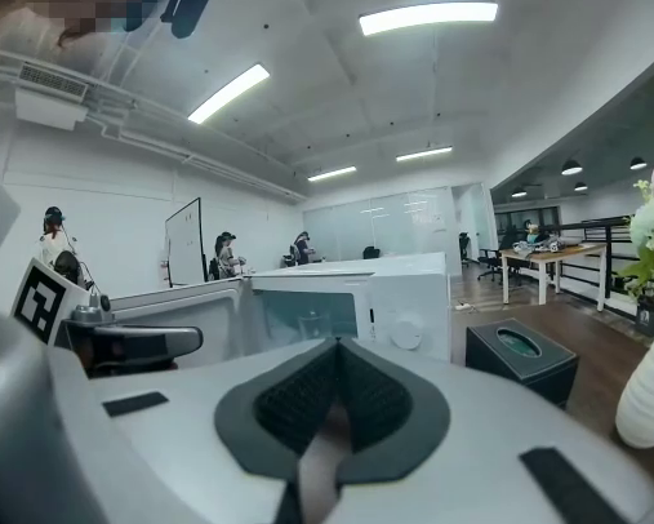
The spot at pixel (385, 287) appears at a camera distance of 0.25 meters.
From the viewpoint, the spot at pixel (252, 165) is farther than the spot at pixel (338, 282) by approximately 3.67 meters.
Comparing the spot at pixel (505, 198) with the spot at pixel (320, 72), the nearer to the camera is the spot at pixel (320, 72).
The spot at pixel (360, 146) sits 4.43 meters from the camera.
